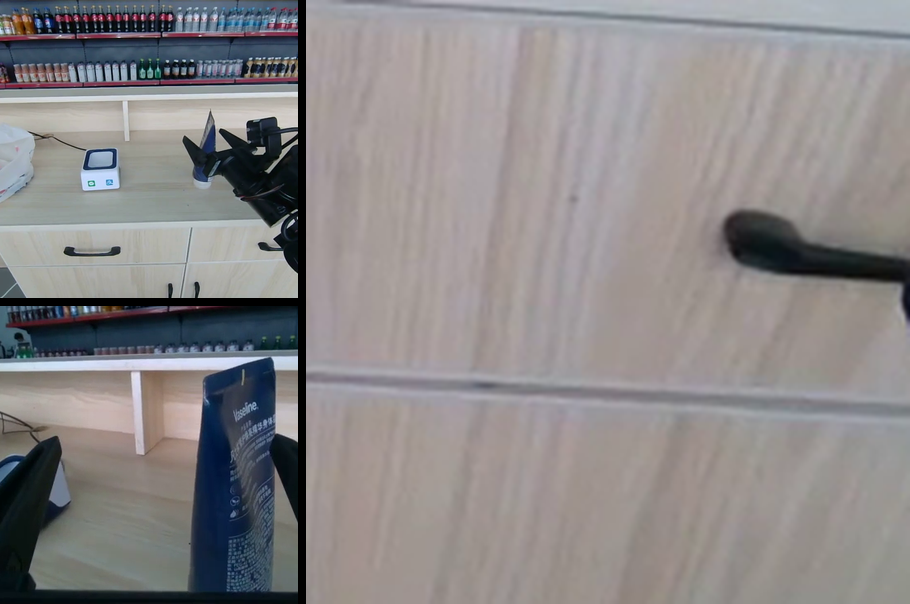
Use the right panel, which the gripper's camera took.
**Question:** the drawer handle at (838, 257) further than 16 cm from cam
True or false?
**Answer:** True.

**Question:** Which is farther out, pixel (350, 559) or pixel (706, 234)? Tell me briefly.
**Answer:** I'd go with pixel (350, 559).

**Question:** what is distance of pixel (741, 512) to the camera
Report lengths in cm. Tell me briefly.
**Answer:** The camera is 47.5 cm from pixel (741, 512).

